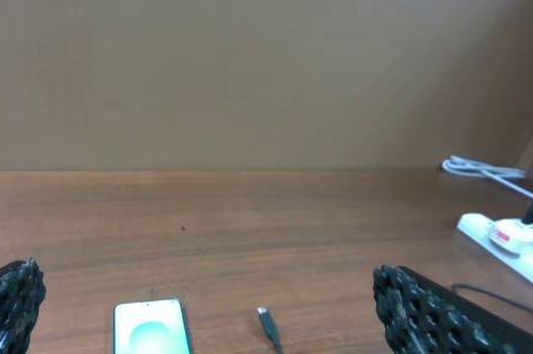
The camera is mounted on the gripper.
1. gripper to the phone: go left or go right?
Left
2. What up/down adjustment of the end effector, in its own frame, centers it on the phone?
Down: 9.3 in
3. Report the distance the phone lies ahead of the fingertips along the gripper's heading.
Approx. 7.1 in
